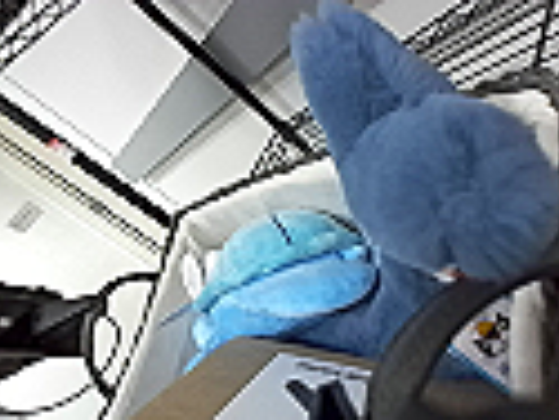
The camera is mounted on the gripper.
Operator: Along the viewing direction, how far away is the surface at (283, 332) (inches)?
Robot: 9.2
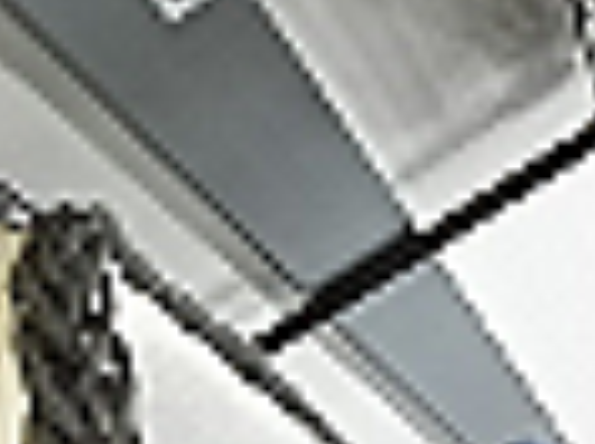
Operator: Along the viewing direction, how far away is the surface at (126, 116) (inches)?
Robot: 20.7
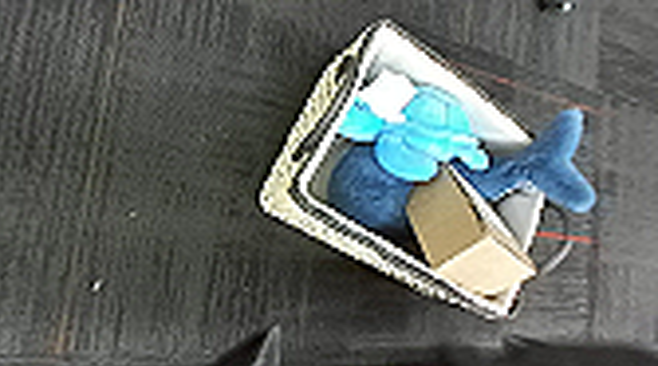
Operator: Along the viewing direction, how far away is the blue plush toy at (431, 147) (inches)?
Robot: 19.5
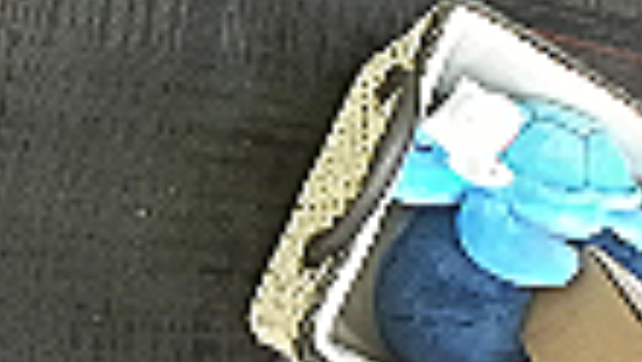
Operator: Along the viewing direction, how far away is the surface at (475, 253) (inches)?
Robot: 15.3
